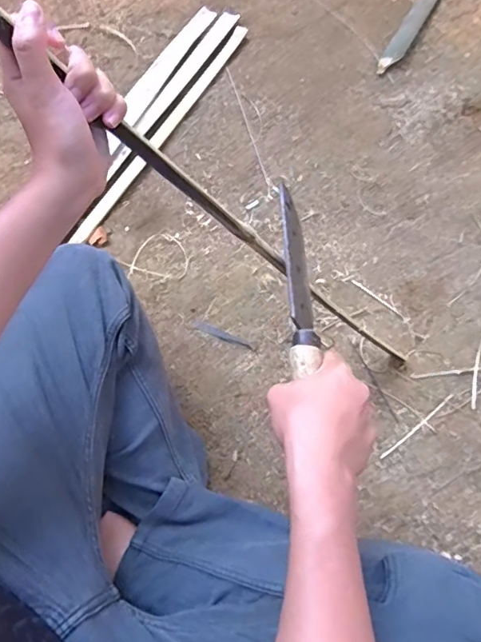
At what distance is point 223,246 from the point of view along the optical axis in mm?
882

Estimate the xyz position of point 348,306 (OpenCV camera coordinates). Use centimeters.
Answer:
(17.7, -2.5, 86.3)

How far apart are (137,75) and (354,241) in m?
0.55

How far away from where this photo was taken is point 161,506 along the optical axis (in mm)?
601

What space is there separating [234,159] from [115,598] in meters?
0.75

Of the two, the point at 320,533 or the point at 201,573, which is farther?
the point at 201,573

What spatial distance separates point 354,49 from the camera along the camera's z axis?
1.06m

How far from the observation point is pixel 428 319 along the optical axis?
0.86m

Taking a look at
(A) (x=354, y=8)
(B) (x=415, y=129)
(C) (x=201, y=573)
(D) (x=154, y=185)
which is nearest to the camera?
(C) (x=201, y=573)

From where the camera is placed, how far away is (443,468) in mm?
784

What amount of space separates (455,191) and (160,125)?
22.11 inches

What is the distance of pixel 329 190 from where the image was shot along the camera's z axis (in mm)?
949

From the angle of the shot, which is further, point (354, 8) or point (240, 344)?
point (354, 8)

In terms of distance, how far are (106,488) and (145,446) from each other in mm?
67

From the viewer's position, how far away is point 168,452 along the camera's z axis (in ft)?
2.04

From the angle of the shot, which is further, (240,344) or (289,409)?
(240,344)

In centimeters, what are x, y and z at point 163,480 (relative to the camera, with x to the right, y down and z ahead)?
(-9.4, 19.2, 61.4)

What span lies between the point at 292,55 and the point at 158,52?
0.28 meters

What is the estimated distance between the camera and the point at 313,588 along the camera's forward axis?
0.36 meters

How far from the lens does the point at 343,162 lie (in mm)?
966

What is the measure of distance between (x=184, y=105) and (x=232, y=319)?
45.8 centimetres

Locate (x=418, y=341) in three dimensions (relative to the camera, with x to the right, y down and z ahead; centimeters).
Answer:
(28.0, 3.2, 84.1)

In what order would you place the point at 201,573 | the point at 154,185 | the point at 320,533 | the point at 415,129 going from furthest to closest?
the point at 415,129 > the point at 154,185 > the point at 201,573 > the point at 320,533
